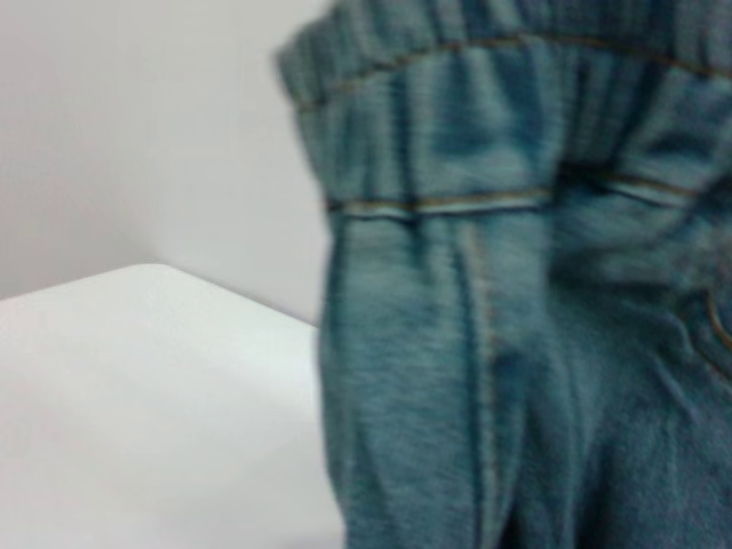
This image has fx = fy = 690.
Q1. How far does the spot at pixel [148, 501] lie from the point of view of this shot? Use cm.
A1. Around 35.1 centimeters

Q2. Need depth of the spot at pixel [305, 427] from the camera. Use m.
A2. Around 0.413 meters

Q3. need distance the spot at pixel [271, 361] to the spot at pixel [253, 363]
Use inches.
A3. Around 0.5 inches

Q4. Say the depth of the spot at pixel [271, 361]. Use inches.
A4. Around 19.1 inches

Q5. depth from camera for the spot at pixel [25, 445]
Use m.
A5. Around 0.390 meters

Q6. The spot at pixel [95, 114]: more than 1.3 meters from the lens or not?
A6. No

